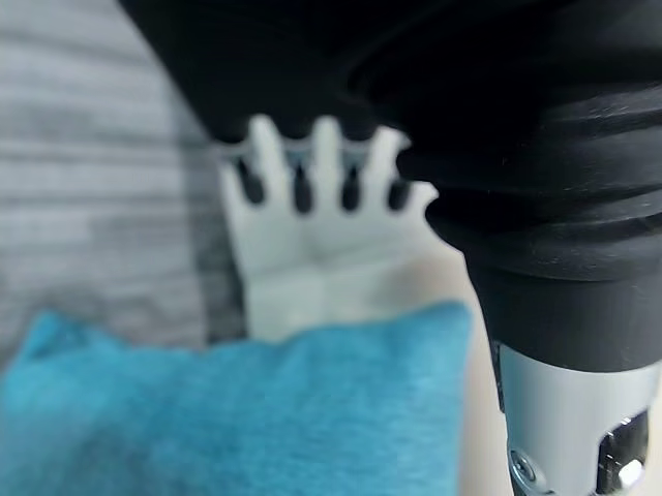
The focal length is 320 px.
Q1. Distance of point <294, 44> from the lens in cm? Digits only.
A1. 6.4

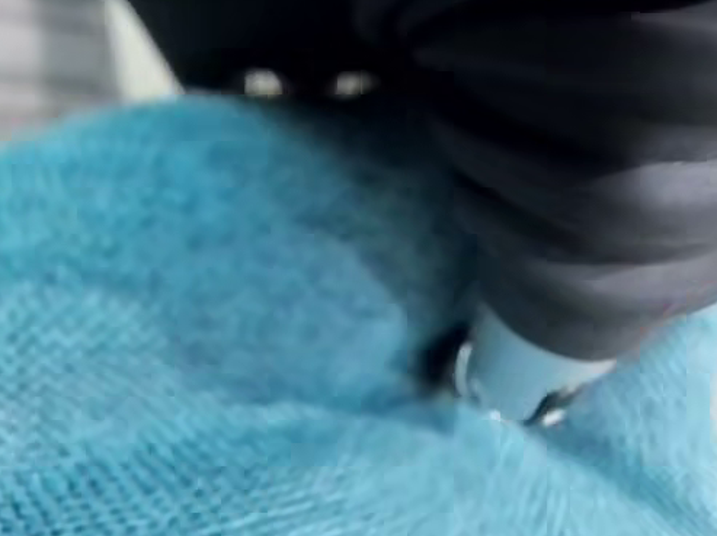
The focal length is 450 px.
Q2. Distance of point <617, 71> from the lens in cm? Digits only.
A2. 6.6

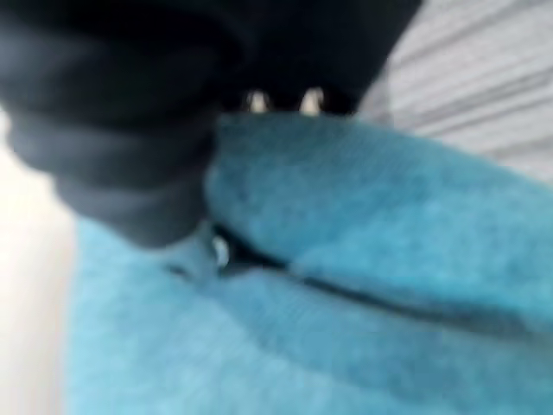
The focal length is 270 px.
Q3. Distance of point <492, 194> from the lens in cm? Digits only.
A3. 7.8

